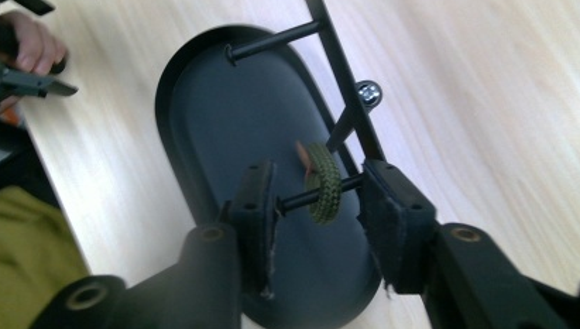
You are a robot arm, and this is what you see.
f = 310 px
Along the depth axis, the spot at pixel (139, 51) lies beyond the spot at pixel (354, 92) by 22 centimetres.
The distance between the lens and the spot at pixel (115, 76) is 32 centimetres.
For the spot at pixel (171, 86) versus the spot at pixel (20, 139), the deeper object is the spot at pixel (20, 139).
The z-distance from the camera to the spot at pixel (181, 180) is 31 centimetres.
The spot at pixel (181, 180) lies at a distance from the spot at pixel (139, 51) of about 14 centimetres.
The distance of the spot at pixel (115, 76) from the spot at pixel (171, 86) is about 7 centimetres.
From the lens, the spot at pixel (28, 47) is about 28 centimetres away.
